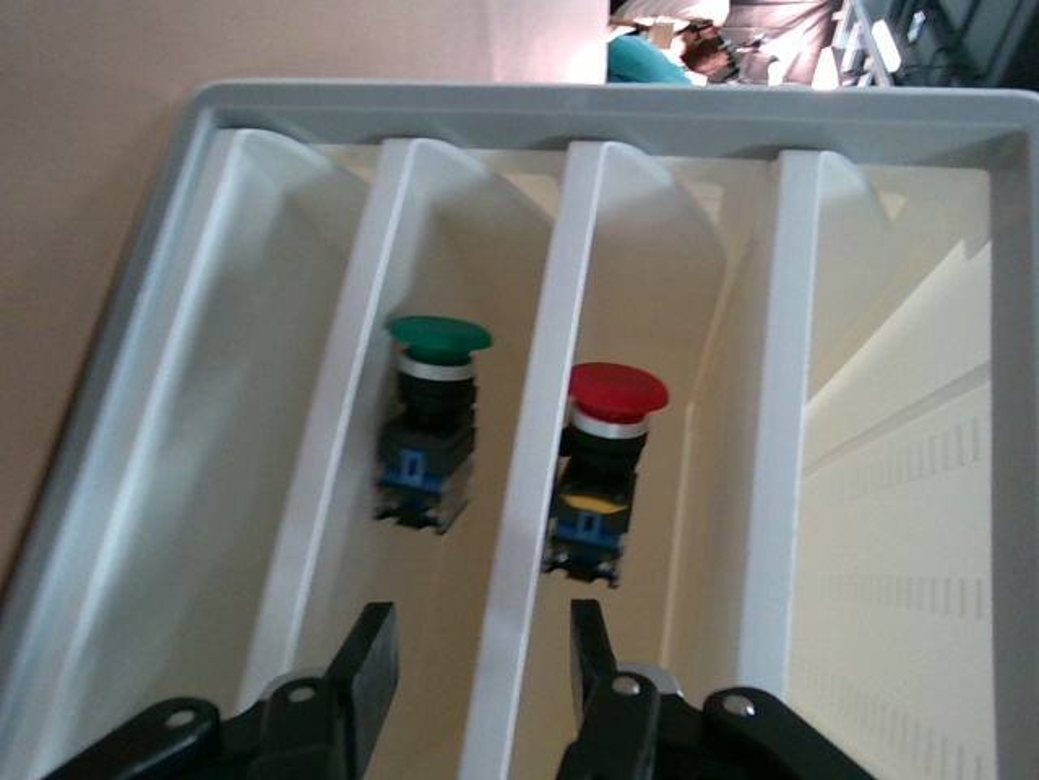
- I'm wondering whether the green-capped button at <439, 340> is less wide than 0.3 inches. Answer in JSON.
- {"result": false}
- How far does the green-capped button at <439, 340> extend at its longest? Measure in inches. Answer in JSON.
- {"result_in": 1.3}
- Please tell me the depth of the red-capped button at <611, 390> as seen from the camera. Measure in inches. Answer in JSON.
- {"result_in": 8.5}
